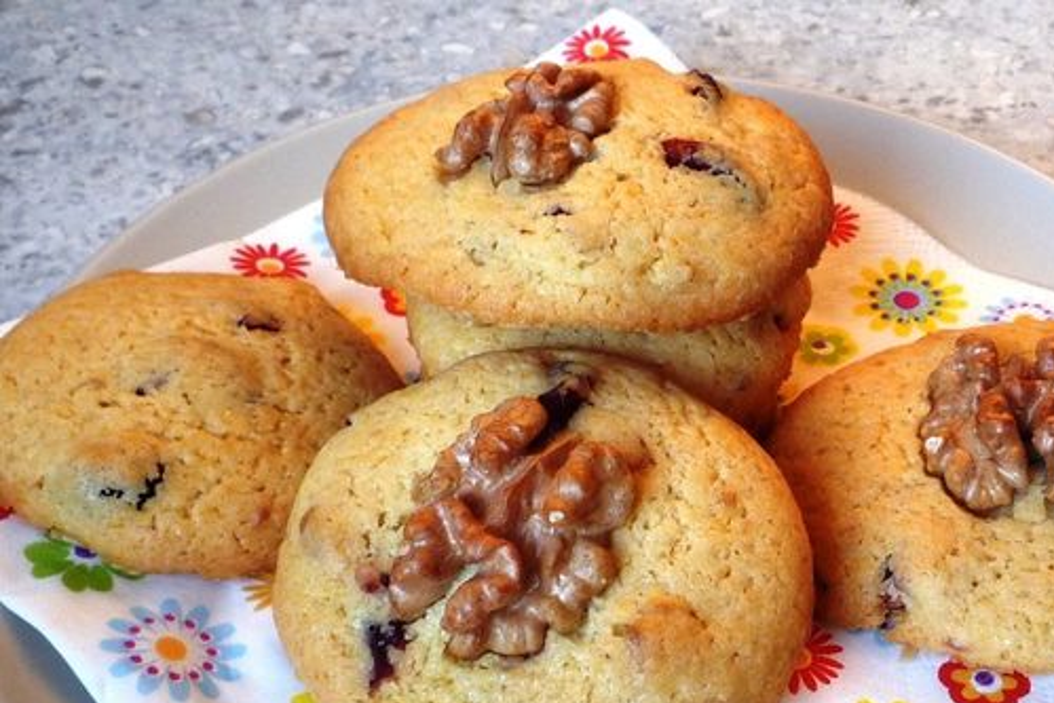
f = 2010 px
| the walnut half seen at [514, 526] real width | 0.03 m |
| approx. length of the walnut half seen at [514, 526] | 0.04 m |
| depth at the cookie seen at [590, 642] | 0.26 m |
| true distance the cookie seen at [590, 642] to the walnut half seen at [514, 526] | 0.02 m |
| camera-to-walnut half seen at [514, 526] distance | 0.26 m |
